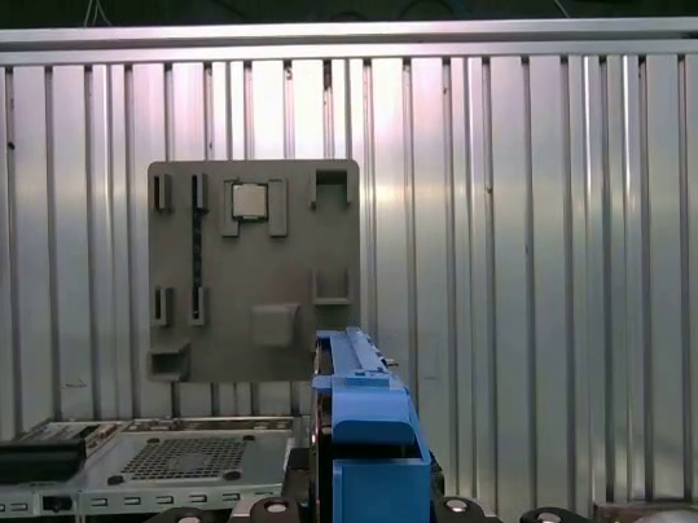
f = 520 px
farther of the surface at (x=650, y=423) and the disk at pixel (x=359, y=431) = the surface at (x=650, y=423)
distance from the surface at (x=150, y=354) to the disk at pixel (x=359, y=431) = 390 mm
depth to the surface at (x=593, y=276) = 531 mm
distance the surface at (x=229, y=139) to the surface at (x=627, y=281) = 427 mm
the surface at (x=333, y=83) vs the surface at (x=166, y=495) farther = the surface at (x=333, y=83)
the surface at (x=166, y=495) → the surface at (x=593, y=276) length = 443 mm
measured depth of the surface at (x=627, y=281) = 533 mm
